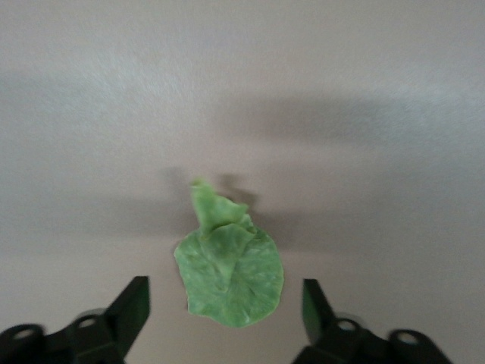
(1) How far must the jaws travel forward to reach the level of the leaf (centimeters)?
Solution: 8.0 cm.
